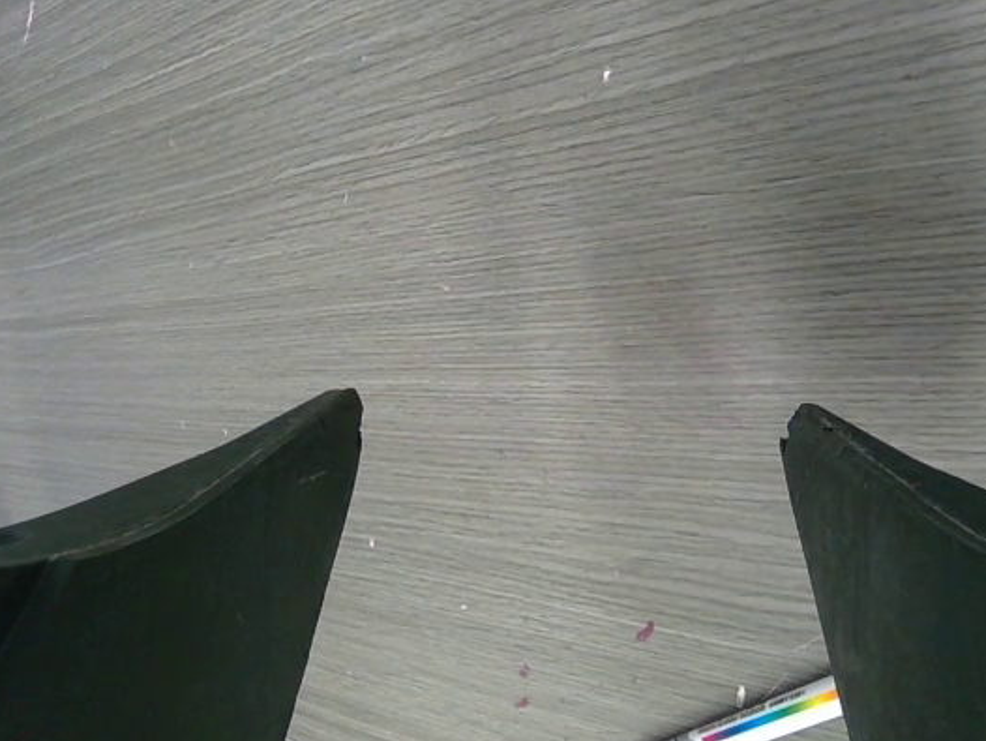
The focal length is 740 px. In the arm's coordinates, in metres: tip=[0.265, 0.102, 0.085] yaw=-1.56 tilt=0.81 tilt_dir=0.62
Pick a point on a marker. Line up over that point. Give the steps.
Marker: pixel (814, 702)
Spot straight below the gripper: (702, 339)
Offset right in the picture: about 0.041 m
Offset up in the picture: about -0.100 m
Picture right, in the arm's axes = (cos(yaw), sin(yaw)) = (cos(-1.56), sin(-1.56)) = (0.011, -1.000)
Picture up, in the arm's axes = (-sin(yaw), cos(yaw)) = (1.000, 0.011)
Move = offset right * picture right + offset up * picture up = 0.041 * (0.011, -1.000) + (-0.100) * (1.000, 0.011) = (-0.100, -0.042) m
New position = tip + move = (0.265, 0.102) + (-0.100, -0.042) = (0.165, 0.060) m
Length of the move = sqrt((-0.100)^2 + (-0.042)^2) = 0.108 m
Lined up before moving (within 0.02 m)? 0.108 >= 0.02, so no
